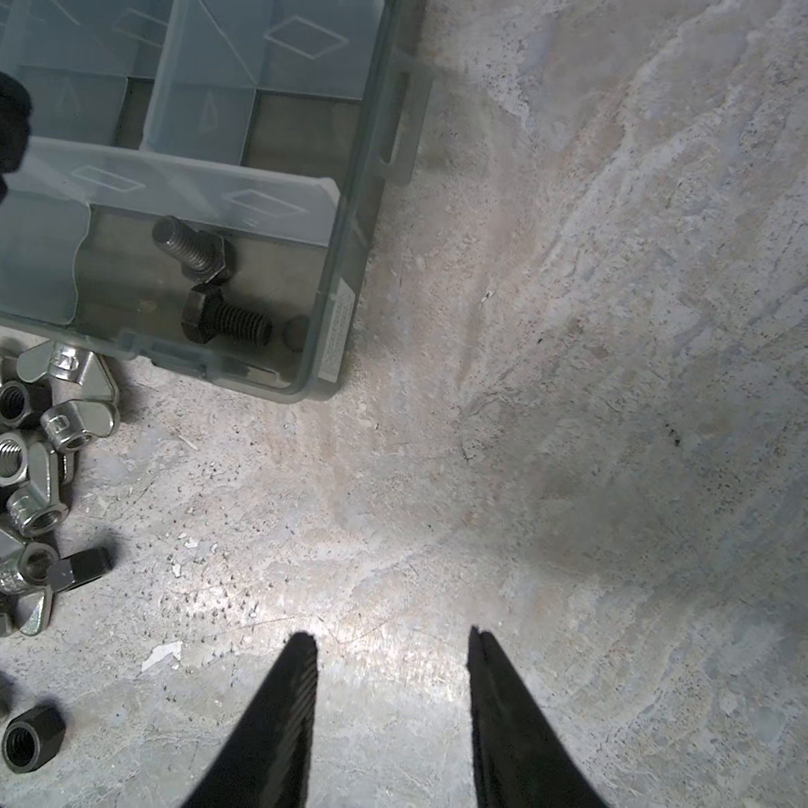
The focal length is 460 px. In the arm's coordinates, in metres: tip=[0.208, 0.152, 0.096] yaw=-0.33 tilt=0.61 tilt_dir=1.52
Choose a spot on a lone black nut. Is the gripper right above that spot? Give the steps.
Lone black nut: pixel (32, 738)
Going straight down, the gripper lands at: (425, 559)
Error right in the image ≈ -0.172 m
Error up in the image ≈ -0.075 m
Image right, in the arm's axes = (cos(yaw), sin(yaw)) = (cos(-0.33), sin(-0.33)) = (0.946, -0.324)
Image up, in the arm's axes = (-sin(yaw), cos(yaw)) = (0.324, 0.946)
Move = error right × image right + error up × image up = -0.172 × (0.946, -0.324) + (-0.075) × (0.324, 0.946) = (-0.187, -0.015) m
New position = tip + move = (0.208, 0.152) + (-0.187, -0.015) = (0.021, 0.137) m
Distance to move = √((-0.187)² + (-0.015)²) = 0.188 m
Lined up (within 0.02 m)? 0.188 ≥ 0.02, so no
